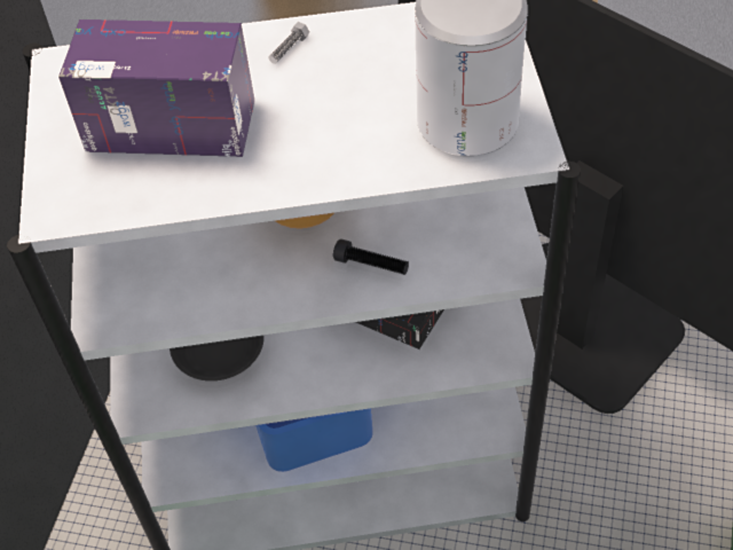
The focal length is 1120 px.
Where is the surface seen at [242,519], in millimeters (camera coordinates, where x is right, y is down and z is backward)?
(-135, 266, -1223)

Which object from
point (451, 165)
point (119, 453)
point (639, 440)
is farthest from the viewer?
point (639, 440)

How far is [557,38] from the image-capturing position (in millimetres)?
1070

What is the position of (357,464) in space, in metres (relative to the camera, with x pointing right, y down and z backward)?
(-0.008, 0.187, -1.106)

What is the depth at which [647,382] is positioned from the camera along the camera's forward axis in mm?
1316

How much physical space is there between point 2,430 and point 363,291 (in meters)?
0.721

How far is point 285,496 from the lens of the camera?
1237mm

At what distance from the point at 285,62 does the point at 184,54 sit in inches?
4.69

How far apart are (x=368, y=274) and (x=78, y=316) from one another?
0.766 ft

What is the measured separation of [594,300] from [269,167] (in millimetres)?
585

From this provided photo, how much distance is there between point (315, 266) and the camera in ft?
3.006

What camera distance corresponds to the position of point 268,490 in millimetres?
1097

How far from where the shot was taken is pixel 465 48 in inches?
28.15

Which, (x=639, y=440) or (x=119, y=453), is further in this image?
(x=639, y=440)

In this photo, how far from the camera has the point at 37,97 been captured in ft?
2.813

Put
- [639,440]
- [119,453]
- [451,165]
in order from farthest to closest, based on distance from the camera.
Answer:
[639,440]
[119,453]
[451,165]

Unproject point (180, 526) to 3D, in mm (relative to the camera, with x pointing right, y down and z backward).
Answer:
(-202, 273, -1222)

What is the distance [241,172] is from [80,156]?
12.0cm

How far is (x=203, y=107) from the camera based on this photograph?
0.772 meters

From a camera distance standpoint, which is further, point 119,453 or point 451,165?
point 119,453

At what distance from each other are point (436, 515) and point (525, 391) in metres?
0.195

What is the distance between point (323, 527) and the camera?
3.977 ft
